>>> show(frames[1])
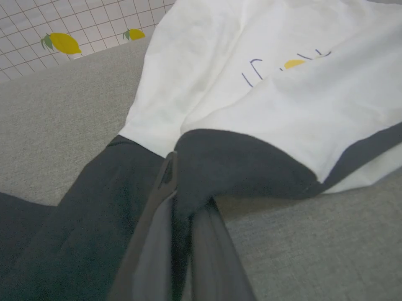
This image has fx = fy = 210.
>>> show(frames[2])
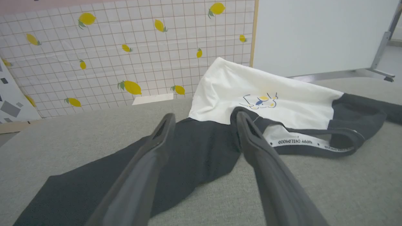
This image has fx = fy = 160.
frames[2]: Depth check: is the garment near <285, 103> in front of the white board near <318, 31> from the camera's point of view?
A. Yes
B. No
A. Yes
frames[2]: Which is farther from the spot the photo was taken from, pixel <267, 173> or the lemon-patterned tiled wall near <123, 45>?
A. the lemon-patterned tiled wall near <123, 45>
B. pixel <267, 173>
A. the lemon-patterned tiled wall near <123, 45>
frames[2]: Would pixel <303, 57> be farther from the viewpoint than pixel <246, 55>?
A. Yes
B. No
A. Yes
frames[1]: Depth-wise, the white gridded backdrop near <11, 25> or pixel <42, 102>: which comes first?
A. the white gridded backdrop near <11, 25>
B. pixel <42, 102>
B. pixel <42, 102>
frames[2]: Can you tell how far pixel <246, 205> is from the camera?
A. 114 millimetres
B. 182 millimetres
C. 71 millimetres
B. 182 millimetres
